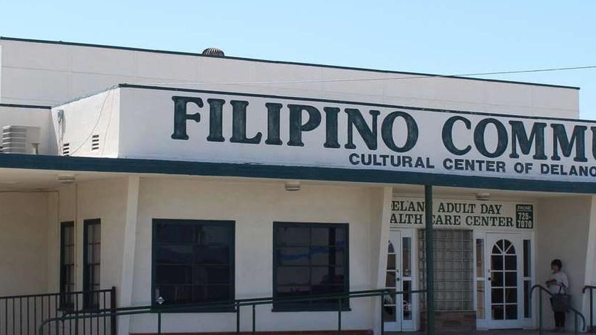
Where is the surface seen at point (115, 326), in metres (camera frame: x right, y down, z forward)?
(-3.01, 2.62, 18.61)

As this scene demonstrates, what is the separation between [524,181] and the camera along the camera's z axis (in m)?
21.5

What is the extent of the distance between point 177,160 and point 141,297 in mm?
2376

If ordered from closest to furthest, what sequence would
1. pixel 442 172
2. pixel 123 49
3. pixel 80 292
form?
pixel 80 292, pixel 442 172, pixel 123 49

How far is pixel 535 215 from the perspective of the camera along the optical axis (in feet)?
79.0

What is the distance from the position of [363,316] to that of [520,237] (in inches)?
187

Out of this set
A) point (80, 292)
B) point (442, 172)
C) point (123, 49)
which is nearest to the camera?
point (80, 292)

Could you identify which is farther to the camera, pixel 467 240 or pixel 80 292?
pixel 467 240

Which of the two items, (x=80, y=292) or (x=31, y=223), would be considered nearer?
(x=80, y=292)

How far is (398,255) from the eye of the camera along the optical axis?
2224cm

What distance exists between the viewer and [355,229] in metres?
20.9

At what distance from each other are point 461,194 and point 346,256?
3319 mm

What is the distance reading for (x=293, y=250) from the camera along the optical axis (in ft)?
66.8

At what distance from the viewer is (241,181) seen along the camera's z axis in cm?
1978

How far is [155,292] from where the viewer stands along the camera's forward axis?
18972mm

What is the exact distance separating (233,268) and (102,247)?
2.29 metres

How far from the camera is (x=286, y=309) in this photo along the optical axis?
20.1m

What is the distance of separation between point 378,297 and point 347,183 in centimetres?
235

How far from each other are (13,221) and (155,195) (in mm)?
3878

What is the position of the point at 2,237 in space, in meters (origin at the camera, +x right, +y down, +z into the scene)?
(-5.59, 1.32, 21.35)

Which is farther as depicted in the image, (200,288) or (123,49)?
(123,49)

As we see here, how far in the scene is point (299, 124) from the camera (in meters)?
20.1

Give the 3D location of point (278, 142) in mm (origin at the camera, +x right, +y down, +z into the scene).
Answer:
(-333, -439, 19819)
